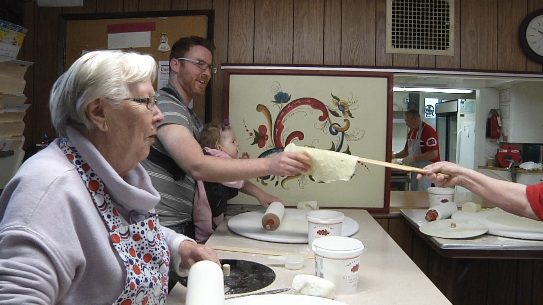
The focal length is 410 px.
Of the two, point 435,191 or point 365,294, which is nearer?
point 365,294

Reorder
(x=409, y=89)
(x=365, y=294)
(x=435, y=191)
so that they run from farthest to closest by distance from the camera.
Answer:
(x=409, y=89) → (x=435, y=191) → (x=365, y=294)

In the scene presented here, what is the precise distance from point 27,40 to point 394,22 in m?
2.52

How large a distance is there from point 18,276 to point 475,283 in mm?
2799

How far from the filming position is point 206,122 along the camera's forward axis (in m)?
2.77

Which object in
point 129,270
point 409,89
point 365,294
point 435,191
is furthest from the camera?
point 409,89

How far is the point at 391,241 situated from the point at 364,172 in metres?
0.89

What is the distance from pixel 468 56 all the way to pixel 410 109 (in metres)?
0.63

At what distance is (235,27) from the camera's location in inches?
109

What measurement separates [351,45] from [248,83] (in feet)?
2.42

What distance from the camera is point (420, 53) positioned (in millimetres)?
2758

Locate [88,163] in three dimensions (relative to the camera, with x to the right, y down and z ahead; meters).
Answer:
(-0.46, 0.03, 1.03)

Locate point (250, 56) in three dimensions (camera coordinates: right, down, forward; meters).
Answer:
(-0.14, -0.65, 2.77)

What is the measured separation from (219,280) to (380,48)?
214 centimetres

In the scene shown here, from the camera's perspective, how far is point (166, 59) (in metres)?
2.80

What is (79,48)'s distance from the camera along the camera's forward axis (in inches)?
113

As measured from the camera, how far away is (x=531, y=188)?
1839mm

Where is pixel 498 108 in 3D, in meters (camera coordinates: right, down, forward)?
(1.91, -0.37, 3.46)

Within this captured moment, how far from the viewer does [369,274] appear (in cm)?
149

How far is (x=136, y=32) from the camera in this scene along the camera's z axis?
9.21 feet

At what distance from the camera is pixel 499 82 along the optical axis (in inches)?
121

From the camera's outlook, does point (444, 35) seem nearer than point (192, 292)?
No

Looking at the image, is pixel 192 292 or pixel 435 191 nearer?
pixel 192 292
